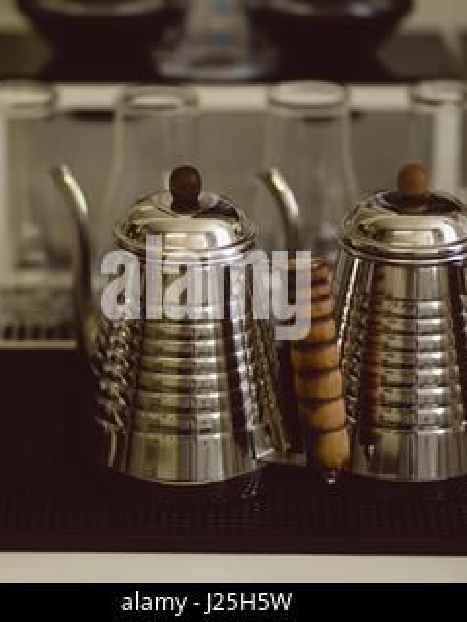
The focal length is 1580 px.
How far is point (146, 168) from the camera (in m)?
1.22
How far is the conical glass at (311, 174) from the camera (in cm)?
123.4
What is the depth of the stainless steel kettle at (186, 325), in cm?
94.0
